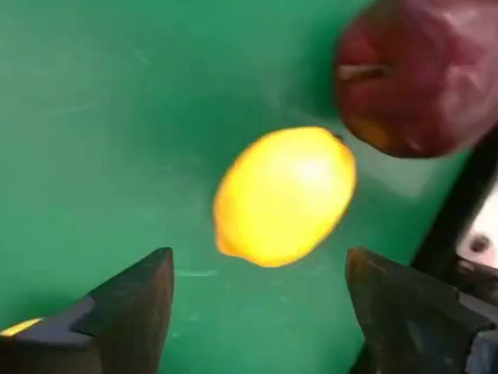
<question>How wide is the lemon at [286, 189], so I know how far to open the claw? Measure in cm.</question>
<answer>4.8 centimetres</answer>
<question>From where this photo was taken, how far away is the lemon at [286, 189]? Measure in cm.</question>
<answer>13.9 centimetres</answer>
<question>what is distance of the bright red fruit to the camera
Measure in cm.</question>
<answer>11.7 centimetres</answer>
